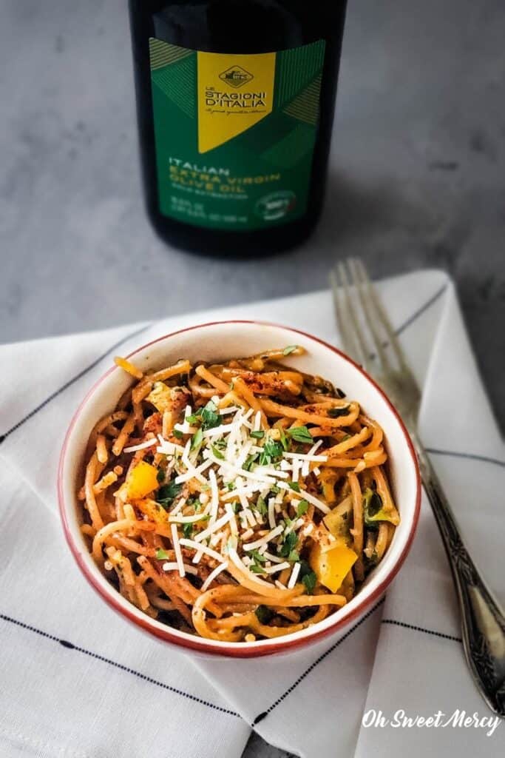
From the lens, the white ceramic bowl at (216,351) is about 554 mm away.
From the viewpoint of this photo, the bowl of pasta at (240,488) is 496 mm away.
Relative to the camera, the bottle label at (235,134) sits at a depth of 600 mm.
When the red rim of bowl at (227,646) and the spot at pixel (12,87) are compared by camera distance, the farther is the spot at pixel (12,87).
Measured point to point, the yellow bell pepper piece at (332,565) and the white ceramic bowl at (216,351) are 107 mm apart.
